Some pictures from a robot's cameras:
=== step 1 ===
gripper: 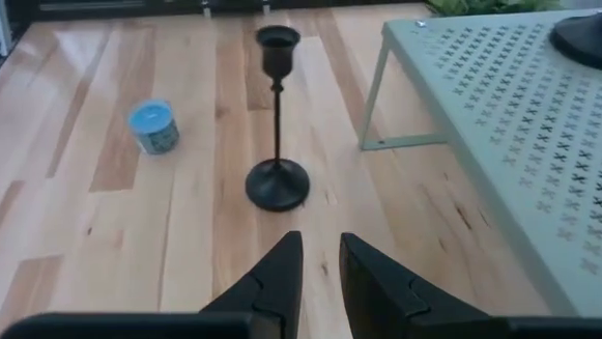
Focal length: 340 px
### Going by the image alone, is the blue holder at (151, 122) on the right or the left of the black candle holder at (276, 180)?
Left.

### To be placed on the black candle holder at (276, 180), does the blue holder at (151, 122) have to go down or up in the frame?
Down.

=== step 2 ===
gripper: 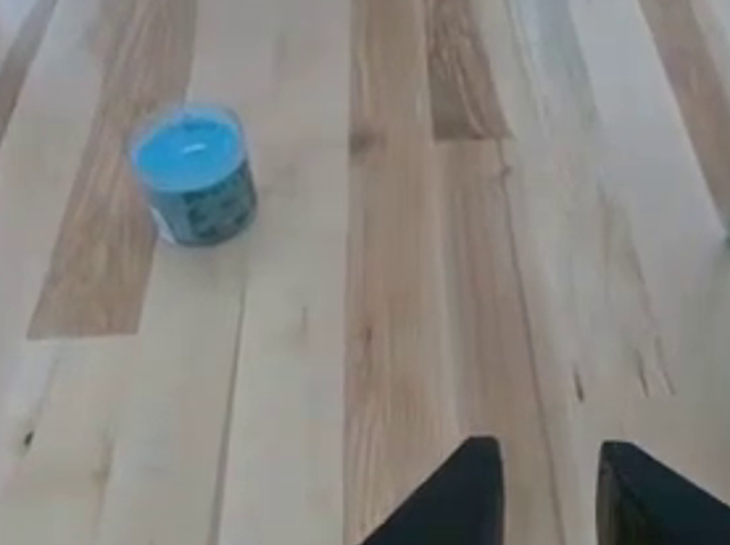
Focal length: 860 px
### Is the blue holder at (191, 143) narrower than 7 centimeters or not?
Yes.

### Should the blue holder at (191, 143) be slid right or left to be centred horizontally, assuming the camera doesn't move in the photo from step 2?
Right.

